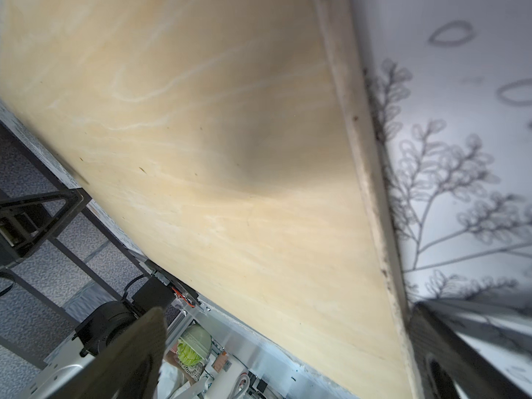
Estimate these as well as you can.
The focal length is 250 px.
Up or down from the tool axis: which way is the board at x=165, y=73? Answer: up
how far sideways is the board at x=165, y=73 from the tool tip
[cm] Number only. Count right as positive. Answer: -4.1
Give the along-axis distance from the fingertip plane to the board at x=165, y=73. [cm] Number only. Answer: 2.6
